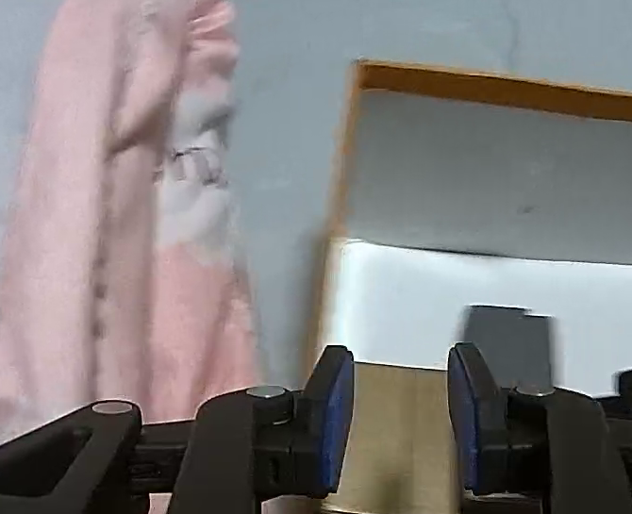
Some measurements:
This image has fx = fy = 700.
Prompt: What depth does the camera see the point at (243, 465) at?
Options: 8.6 centimeters | 50.6 centimeters | 28.0 centimeters | 15.5 centimeters
Response: 8.6 centimeters

Prompt: Is the point at (348, 510) nearer to the camera than the point at (272, 140), or the other way round?
Options: the point at (348, 510) | the point at (272, 140)
Response: the point at (348, 510)

Prompt: The point at (185, 68): less than 10 centimeters from camera?
Options: Yes | No
Response: No

Prompt: What's the camera depth reading for the point at (218, 330)?
Options: 60.8 centimeters | 127.9 centimeters | 28.9 centimeters | 269.0 centimeters
Response: 28.9 centimeters

Prompt: Please tell me the depth of the point at (278, 223) as seen from the camera.
Options: 17.7 centimeters | 37.5 centimeters
Response: 37.5 centimeters

Prompt: How far off is the point at (348, 510) from the point at (243, 465)?
Options: 7.4 centimeters | 14.0 centimeters | 50.9 centimeters | 26.7 centimeters
Response: 14.0 centimeters

Prompt: Work out how far the point at (158, 36) is from the camera's viewpoint.
Options: 27.7 centimeters | 41.4 centimeters
Response: 27.7 centimeters

Prompt: What's the 3D distance the point at (158, 36) to the point at (272, 140)?
Options: 10.2 centimeters | 7.1 centimeters | 14.7 centimeters
Response: 14.7 centimeters

